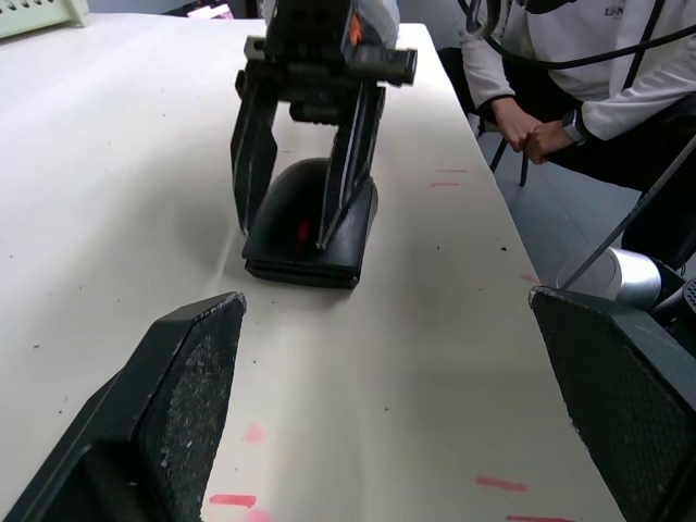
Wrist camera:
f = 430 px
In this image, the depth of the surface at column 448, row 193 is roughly 28.1 cm.
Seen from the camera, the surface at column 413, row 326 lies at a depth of 19.1 cm.
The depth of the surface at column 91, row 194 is 27.6 cm.
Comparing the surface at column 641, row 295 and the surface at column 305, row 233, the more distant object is the surface at column 641, row 295.
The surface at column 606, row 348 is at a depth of 7.4 cm.
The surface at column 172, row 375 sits 6.4 cm from the camera.
